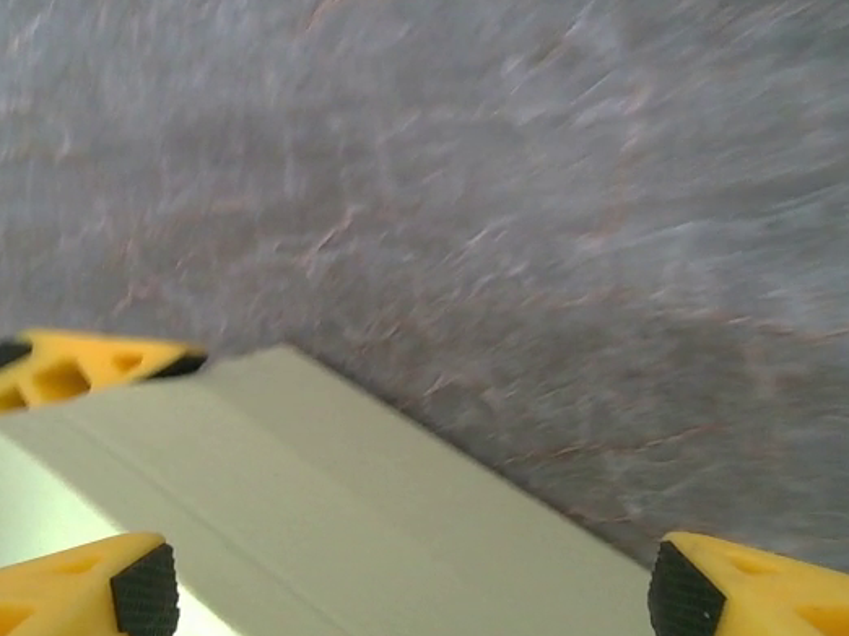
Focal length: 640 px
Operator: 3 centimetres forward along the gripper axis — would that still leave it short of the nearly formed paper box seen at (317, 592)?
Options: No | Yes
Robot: No
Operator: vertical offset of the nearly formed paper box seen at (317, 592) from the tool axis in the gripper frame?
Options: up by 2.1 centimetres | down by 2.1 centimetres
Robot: down by 2.1 centimetres
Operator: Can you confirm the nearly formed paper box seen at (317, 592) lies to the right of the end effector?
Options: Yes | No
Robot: No
